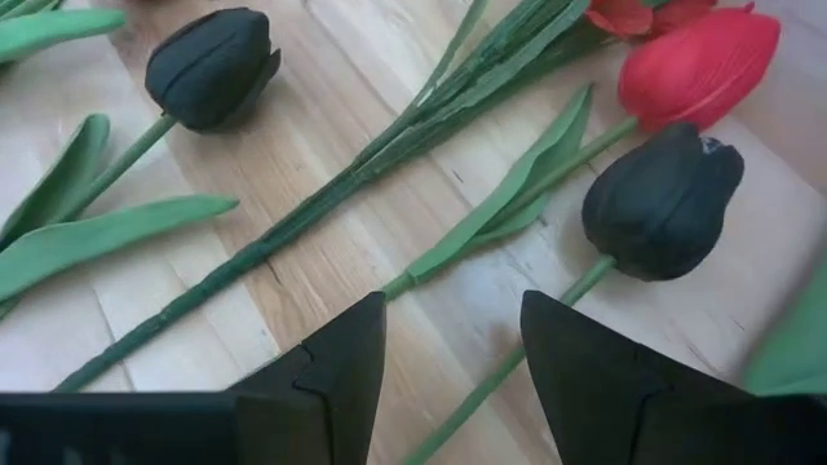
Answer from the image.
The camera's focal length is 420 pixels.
- How far away is the dark tulip from the hand's fingertips?
1: 13 cm
2: 28 cm
3: 6 cm
4: 3 cm
- 3
